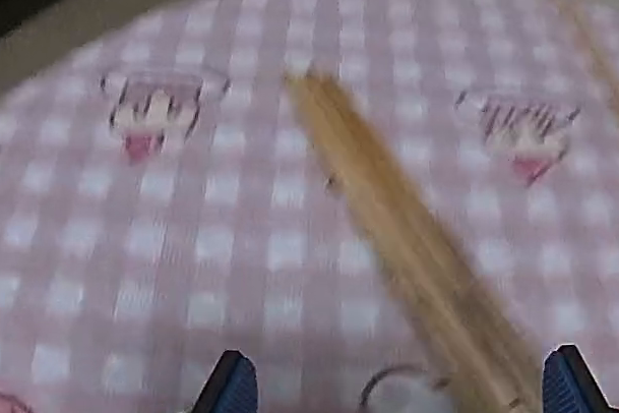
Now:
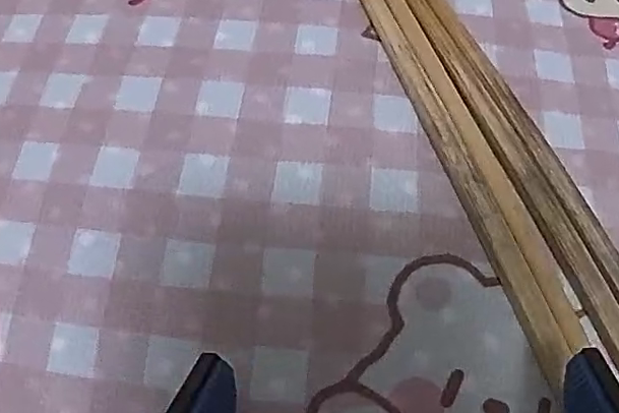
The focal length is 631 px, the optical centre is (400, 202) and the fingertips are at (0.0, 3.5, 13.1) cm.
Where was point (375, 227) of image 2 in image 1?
[347, 347]
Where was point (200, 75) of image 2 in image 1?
[196, 224]
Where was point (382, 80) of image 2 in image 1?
[344, 225]
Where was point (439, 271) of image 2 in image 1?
[399, 378]
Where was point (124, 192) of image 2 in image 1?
[143, 323]
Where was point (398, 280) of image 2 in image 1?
[368, 386]
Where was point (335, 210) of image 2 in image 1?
[315, 334]
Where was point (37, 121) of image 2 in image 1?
[61, 262]
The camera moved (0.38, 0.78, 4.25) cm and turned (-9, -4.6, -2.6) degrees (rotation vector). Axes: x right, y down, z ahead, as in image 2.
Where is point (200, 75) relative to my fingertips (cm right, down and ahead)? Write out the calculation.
Match in image 1: (196, 224)
Lens distortion: small
With the camera's turn undone = (196, 224) rotated by (9, 4.6, 2.6) degrees = (251, 117)
Disparity in x = 251 - 200 = 51 px
Pixels from centre = 251 - 400 = -149 px
Depth = (focal length · move right - pixels from centre · move ahead) / disparity = (631 · 0.38 - (-149) · 4.25) / 51 = (239.78 - (-633.25)) / 51 = 873.03 / 51 = 17.1 cm
Right of the camera ≈ -5.7 cm
Down from the camera ≈ -3.6 cm
Offset = (right, down, depth) - fingertips = (-5.7, -3.6, 17.1) - (0.0, 3.5, 13.1) = (-5.7, -7.1, 4.0) cm
Between the fingers? no
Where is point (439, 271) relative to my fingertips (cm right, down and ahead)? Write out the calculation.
Match in image 1: (399, 378)
Lens distortion: small
With the camera's turn undone = (399, 378) rotated by (9, 4.6, 2.6) degrees = (444, 276)
Disparity in x = 444 - 439 = 5 px, too small to triangulate
Estimated depth ≈ 14.8 cm
Right of the camera = (x - centre x) · depth / focal length = (439 - 400) · 14.8 / 631 = 0.9 cm
Down from the camera = (y - centre y) · depth / focal length = (271 - 202) · 14.8 / 631 = 1.6 cm
Offset = (right, down, depth) - fingertips = (0.9, 1.6, 14.8) - (0.0, 3.5, 13.1) = (0.9, -1.9, 1.7) cm
Between the fingers? no
